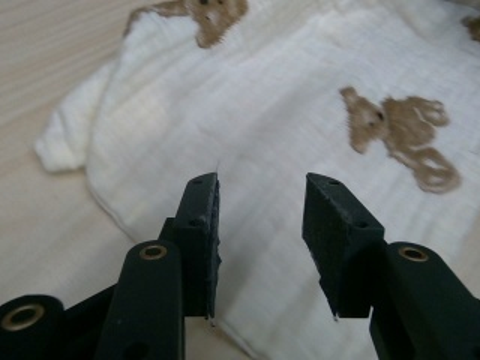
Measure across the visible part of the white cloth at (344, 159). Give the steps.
Physical span: about 21.1 cm
Endpoints: (167, 18), (457, 249)
Apparent span = sqrt((457 - 167)^2 + (249 - 18)^2) = 371 px
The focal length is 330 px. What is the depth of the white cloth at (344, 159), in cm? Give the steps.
Distance = focal length * physical span / apparent span = 330 * 21.1 / 371 = 18.8 cm
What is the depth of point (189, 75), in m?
0.189
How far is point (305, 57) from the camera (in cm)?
20.7
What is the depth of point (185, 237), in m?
0.074
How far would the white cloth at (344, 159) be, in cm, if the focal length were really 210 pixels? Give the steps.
Distance = focal length * physical span / apparent span = 210 * 21.1 / 371 = 11.9 cm
